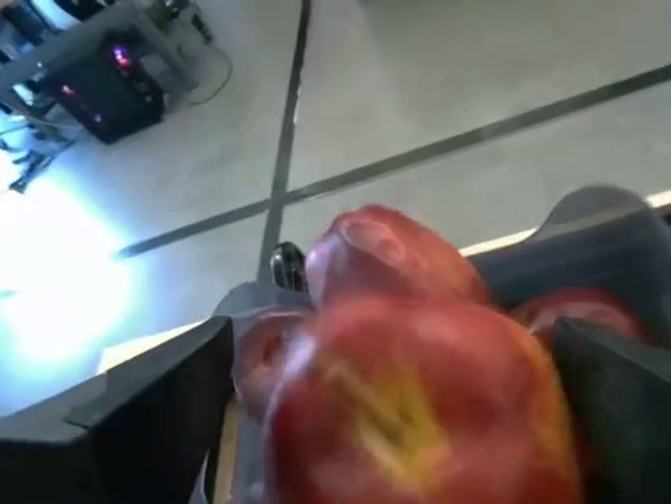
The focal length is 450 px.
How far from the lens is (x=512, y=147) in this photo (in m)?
1.456

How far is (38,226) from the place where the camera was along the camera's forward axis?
2.750 meters

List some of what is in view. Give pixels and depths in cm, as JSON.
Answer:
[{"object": "grey basket", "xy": [617, 230], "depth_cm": 17.2}, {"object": "red-and-yellow apple", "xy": [408, 399], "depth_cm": 7.4}]

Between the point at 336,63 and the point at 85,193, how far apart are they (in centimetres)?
164.1

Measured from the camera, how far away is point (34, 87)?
283.6 cm

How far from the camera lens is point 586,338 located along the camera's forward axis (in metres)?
0.089

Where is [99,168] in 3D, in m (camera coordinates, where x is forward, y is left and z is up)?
(2.820, 1.437, 0.507)

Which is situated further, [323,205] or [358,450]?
[323,205]

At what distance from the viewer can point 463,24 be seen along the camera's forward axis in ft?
6.489

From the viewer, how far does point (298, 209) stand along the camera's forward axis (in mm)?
1767

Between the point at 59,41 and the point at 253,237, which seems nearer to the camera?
the point at 253,237

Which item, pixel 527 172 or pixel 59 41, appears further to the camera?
pixel 59 41

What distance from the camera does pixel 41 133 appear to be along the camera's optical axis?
3.238 metres

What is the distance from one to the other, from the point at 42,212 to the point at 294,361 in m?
3.292

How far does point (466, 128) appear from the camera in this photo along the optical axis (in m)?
1.601

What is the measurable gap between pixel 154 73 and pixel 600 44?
7.801 ft

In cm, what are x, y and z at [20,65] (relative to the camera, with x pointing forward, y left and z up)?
(259.4, 176.1, 104.3)

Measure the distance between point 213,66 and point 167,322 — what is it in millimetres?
1884
